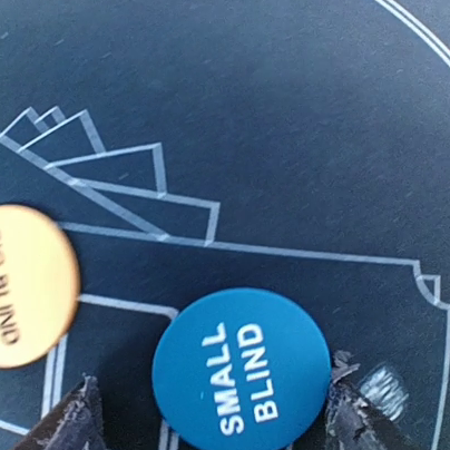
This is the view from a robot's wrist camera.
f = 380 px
required fingertip move to reach the blue disc ... Right by 1 cm, up by 1 cm, forward by 0 cm
